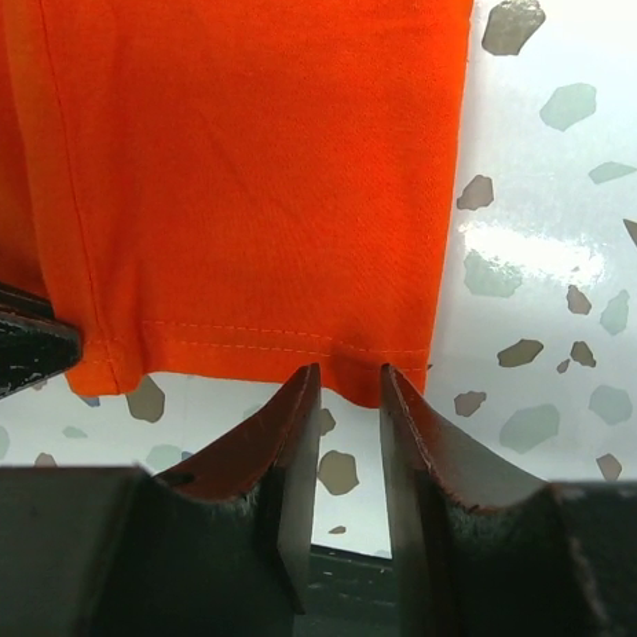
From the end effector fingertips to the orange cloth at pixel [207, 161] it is 7.1cm.
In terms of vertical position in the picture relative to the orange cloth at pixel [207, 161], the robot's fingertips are further down.
